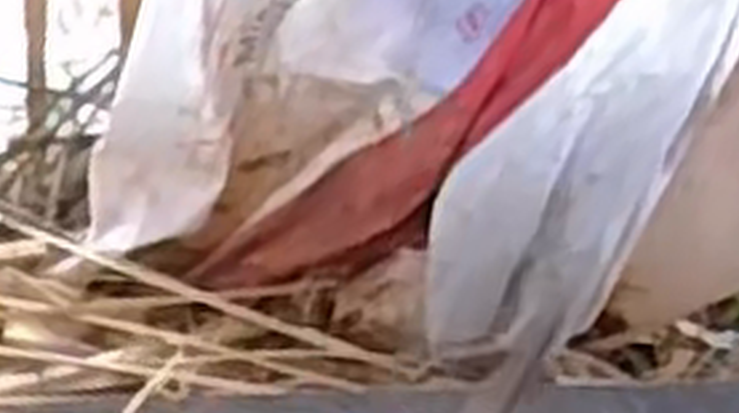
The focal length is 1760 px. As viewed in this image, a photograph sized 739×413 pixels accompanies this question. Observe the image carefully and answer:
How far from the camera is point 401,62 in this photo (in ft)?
4.128

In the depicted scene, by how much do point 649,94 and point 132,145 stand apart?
390mm

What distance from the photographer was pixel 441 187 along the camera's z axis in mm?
1317

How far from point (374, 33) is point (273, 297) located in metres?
0.261

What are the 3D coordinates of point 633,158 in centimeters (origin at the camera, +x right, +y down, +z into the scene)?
(18.9, -3.4, 127.3)

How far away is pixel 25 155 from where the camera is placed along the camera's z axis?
1527 millimetres

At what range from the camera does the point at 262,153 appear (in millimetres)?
1397

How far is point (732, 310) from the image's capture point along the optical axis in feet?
4.835

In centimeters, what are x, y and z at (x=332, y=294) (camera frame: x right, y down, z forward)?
(-3.1, 7.3, 145.5)

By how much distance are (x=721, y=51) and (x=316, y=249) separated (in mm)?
360

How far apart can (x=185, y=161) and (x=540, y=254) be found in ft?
0.920

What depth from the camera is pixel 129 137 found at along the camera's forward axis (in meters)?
1.327

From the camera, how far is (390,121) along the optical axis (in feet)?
4.317

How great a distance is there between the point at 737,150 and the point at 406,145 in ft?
0.817

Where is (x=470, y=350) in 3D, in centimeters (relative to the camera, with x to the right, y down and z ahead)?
(7.9, 11.2, 137.3)

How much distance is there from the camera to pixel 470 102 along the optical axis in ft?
4.083

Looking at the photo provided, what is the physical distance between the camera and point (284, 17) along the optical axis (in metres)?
1.275

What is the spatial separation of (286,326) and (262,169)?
0.420ft
